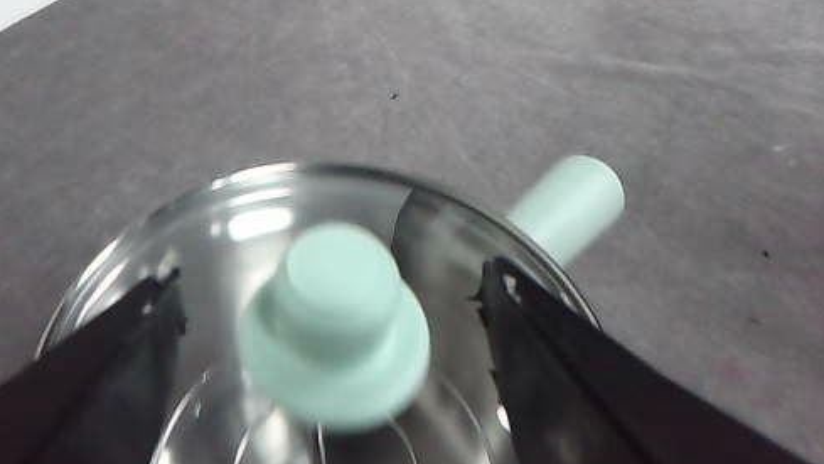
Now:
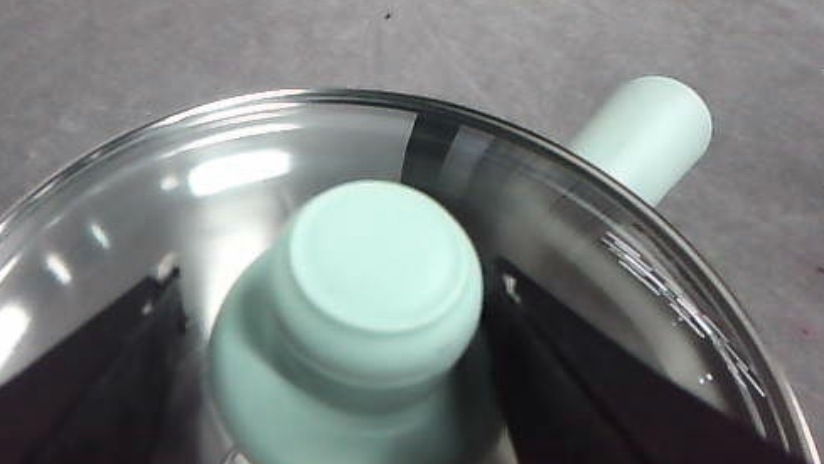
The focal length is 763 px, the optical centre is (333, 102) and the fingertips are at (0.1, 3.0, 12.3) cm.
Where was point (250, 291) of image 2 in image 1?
[263, 296]
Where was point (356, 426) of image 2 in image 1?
[326, 369]
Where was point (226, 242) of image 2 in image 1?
[255, 272]
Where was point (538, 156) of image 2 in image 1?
[477, 219]
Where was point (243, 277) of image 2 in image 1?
[259, 289]
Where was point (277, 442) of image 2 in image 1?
[278, 381]
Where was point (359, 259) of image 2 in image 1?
[327, 270]
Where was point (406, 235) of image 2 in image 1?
[358, 258]
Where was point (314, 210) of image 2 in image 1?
[301, 241]
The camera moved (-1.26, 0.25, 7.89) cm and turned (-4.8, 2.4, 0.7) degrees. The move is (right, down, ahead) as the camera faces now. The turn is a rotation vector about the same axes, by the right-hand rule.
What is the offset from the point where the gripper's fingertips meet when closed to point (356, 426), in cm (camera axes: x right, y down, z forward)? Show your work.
In image 1: (326, 369)
Lens distortion: small
Without the rotation = (326, 369) rotated by (4.8, -2.4, -0.7) degrees = (297, 300)
Disparity in y = 300 - 426 = -126 px
Pixels from centre = 300 - 102 = 198 px
Depth = (focal length * move down - pixels from centre * move ahead) / disparity = (763 * 0.25 - 198 * 7.89) / (-126) = (190.75 - 1562.22) / (-126) = -1371.47 / (-126) = 10.9 cm
Right of the camera = (x - centre x) * depth / focal length = (356 - 333) * 10.9 / 763 = 0.3 cm
Down from the camera = (y - centre y) * depth / focal length = (426 - 102) * 10.9 / 763 = 4.6 cm
Offset = (right, down, depth) - fingertips = (0.3, 4.6, 10.9) - (0.1, 3.0, 12.3) = (0.2, 1.6, -1.4) cm
Would the fingertips close on that exact spot? maybe
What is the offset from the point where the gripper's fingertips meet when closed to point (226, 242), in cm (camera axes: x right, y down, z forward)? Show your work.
In image 1: (255, 272)
Lens distortion: small
Without the rotation = (255, 272) rotated by (4.8, -2.4, -0.7) degrees = (226, 208)
Disparity in y = 208 - 242 = -34 px
Pixels from centre = 208 - 102 = 106 px
Depth = (focal length * move down - pixels from centre * move ahead) / disparity = (763 * 0.25 - 106 * 7.89) / (-34) = (190.75 - 836.34) / (-34) = -645.59 / (-34) = 19.0 cm
Right of the camera = (x - centre x) * depth / focal length = (226 - 333) * 19.0 / 763 = -2.7 cm
Down from the camera = (y - centre y) * depth / focal length = (242 - 102) * 19.0 / 763 = 3.5 cm
Offset = (right, down, depth) - fingertips = (-2.7, 3.5, 19.0) - (0.1, 3.0, 12.3) = (-2.8, 0.5, 6.7) cm
Would the fingertips close on that exact spot? no
